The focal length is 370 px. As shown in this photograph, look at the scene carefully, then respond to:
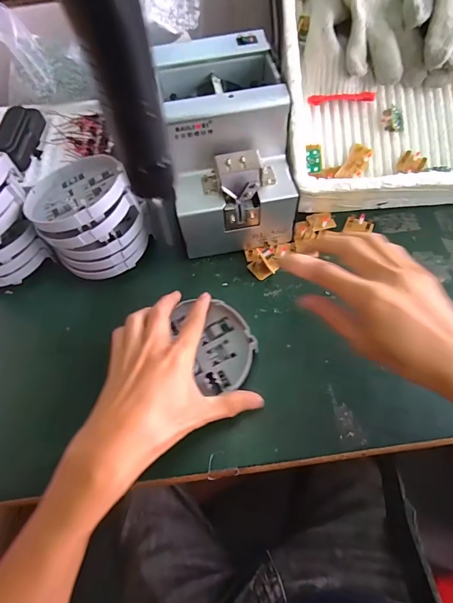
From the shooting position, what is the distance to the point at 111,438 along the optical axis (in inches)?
10.08

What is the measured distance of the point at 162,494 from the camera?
0.539 m

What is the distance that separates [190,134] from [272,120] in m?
0.080

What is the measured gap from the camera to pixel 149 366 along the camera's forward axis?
29.0 centimetres

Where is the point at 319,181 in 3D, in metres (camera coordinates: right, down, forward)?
(0.098, -0.126, 0.387)

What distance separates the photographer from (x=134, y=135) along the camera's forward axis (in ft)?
0.698

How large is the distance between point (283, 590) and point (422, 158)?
0.529m

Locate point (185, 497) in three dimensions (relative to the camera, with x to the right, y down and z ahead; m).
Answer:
(-0.063, 0.302, 0.565)

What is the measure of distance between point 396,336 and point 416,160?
26.4cm

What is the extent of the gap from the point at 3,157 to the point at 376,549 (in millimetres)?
622

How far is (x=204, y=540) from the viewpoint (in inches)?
19.48

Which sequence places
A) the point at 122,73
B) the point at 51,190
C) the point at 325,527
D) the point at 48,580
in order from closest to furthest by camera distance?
the point at 122,73
the point at 48,580
the point at 51,190
the point at 325,527

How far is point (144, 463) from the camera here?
26.4 cm

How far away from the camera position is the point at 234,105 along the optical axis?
0.338 m

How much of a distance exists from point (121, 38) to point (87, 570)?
99.1cm

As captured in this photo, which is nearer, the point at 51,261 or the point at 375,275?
the point at 375,275

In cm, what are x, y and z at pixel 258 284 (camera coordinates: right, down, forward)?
(3.6, -1.9, 41.0)

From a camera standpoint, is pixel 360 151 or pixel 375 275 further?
pixel 360 151

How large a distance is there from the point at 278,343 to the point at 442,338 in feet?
0.502

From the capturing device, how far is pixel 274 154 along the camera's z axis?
39.1cm

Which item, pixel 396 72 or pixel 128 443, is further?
pixel 396 72

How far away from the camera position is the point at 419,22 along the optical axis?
0.400 metres

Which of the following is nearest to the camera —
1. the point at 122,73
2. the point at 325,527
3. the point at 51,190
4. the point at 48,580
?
the point at 122,73
